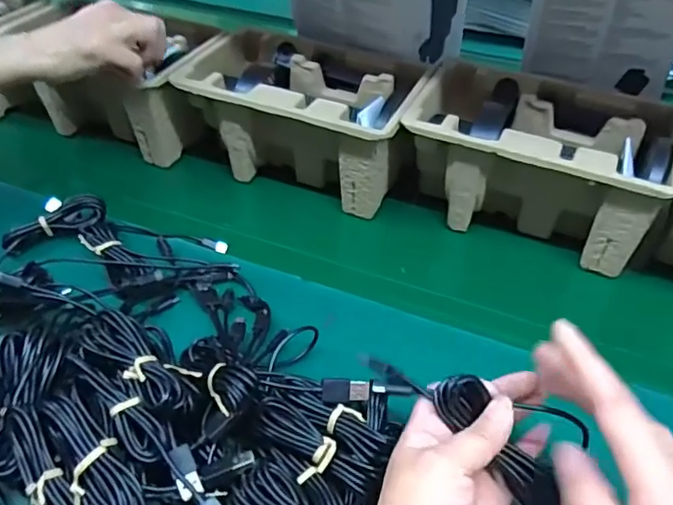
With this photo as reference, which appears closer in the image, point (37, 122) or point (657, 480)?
point (657, 480)

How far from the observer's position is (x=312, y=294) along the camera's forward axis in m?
0.482

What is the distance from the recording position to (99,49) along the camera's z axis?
1.601 feet

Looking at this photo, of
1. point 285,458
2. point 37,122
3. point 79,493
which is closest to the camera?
point 79,493

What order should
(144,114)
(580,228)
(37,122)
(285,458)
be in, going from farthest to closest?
(37,122), (144,114), (580,228), (285,458)

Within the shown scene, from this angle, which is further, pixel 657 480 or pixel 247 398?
pixel 247 398

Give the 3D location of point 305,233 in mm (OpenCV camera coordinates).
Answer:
(-33, -20, 607)

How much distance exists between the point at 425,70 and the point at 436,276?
205 millimetres

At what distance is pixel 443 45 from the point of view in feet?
2.106

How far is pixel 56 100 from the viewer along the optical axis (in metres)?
0.634

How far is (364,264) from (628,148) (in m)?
0.267

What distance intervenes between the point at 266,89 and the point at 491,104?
20.9cm

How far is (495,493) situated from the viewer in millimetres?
311

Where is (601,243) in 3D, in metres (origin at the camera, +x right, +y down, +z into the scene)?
(0.228, -0.007, 0.496)

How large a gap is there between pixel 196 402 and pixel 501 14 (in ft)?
2.529

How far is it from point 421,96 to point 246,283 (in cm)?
22.9

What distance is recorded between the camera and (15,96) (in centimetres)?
68.3

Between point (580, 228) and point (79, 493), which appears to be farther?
point (580, 228)

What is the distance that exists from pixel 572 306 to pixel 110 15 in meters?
0.486

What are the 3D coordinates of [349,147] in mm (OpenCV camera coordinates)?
(12, -94, 515)

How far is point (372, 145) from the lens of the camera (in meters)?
0.501

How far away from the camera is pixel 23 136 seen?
71.5 cm

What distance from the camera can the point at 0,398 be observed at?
34.0 cm
